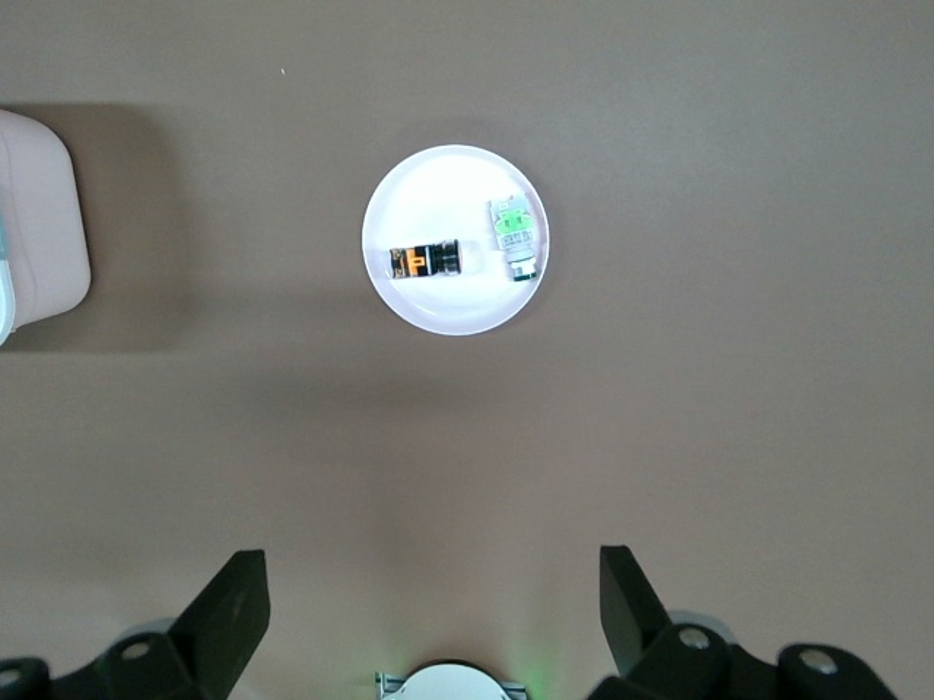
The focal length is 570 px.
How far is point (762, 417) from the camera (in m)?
0.59
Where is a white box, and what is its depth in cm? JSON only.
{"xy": [44, 255], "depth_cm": 52.0}
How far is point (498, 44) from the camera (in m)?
0.52
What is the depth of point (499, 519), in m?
0.64
